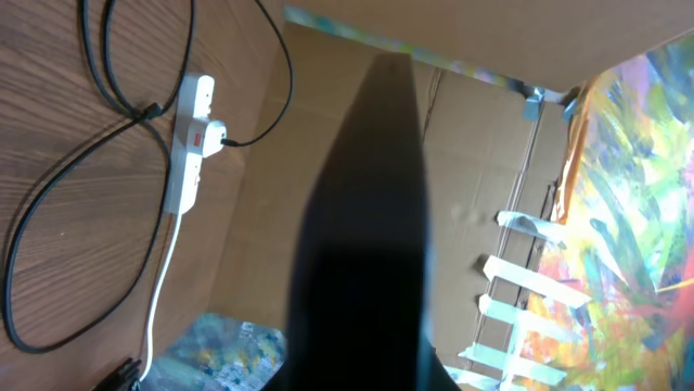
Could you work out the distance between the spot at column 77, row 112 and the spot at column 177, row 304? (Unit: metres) Straight line: 0.500 m.
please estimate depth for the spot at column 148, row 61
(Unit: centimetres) It's 38.1 cm away.
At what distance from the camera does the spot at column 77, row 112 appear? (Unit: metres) It's 0.302 m away.
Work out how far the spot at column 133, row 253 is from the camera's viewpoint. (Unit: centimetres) That's 46.7 cm.
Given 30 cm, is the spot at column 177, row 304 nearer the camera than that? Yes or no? no
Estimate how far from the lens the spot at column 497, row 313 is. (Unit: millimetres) 1009 mm or so.
